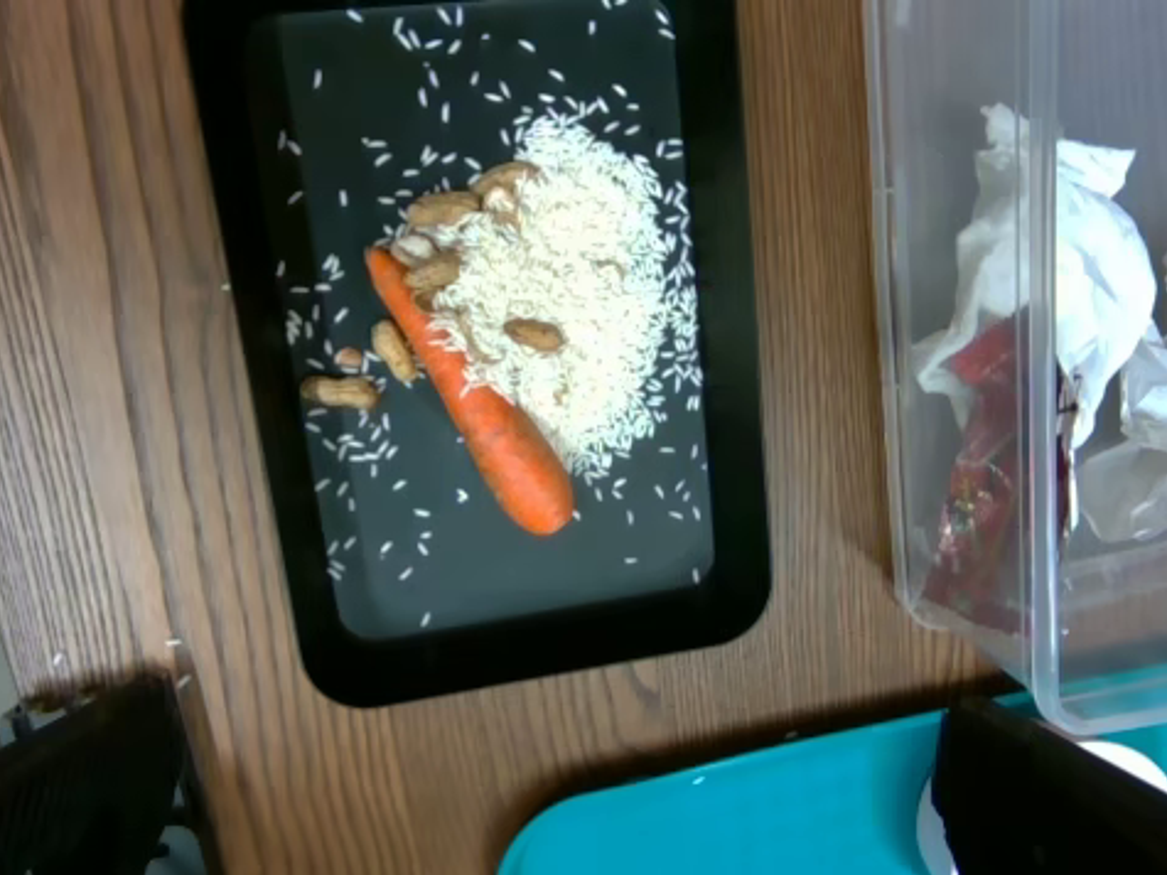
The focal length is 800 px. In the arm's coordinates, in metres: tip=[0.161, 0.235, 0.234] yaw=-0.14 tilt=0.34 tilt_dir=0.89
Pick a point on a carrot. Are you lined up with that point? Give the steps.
Carrot: pixel (522, 470)
Going straight down, the gripper lands at: (452, 433)
Error right in the image ≈ 0.026 m
Error up in the image ≈ -0.012 m
Image right, in the arm's axes = (cos(yaw), sin(yaw)) = (cos(-0.14), sin(-0.14)) = (0.990, -0.140)
Image up, in the arm's axes = (-sin(yaw), cos(yaw)) = (0.140, 0.990)
Move = error right · image right + error up · image up = 0.026 · (0.990, -0.140) + (-0.012) · (0.140, 0.990) = (0.024, -0.016) m
Target = tip + move = (0.161, 0.235) + (0.024, -0.016) = (0.185, 0.219) m
Distance to move = √(0.024² + (-0.016)²) = 0.029 m
Lined up (within 0.02 m)? 0.029 ≥ 0.02, so no
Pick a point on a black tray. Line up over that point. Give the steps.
Black tray: pixel (647, 586)
Going straight down, the gripper lands at: (452, 433)
Error right in the image ≈ 0.086 m
Error up in the image ≈ -0.071 m
Image right, in the arm's axes = (cos(yaw), sin(yaw)) = (cos(-0.14), sin(-0.14)) = (0.990, -0.140)
Image up, in the arm's axes = (-sin(yaw), cos(yaw)) = (0.140, 0.990)
Move = error right · image right + error up · image up = 0.086 · (0.990, -0.140) + (-0.071) · (0.140, 0.990) = (0.075, -0.082) m
Target = tip + move = (0.161, 0.235) + (0.075, -0.082) = (0.236, 0.153) m
Distance to move = √(0.075² + (-0.082)²) = 0.111 m
Lined up to begin with (within 0.02 m)? 0.111 ≥ 0.02, so no
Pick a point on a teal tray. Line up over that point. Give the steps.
Teal tray: pixel (794, 812)
Going straight down, the gripper lands at: (452, 433)
Error right in the image ≈ 0.166 m
Error up in the image ≈ -0.191 m
Image right, in the arm's axes = (cos(yaw), sin(yaw)) = (cos(-0.14), sin(-0.14)) = (0.990, -0.140)
Image up, in the arm's axes = (-sin(yaw), cos(yaw)) = (0.140, 0.990)
Move = error right · image right + error up · image up = 0.166 · (0.990, -0.140) + (-0.191) · (0.140, 0.990) = (0.138, -0.212) m
Target = tip + move = (0.161, 0.235) + (0.138, -0.212) = (0.299, 0.023) m
Distance to move = √(0.138² + (-0.212)²) = 0.253 m
Lined up to begin with (within 0.02 m)? 0.253 ≥ 0.02, so no
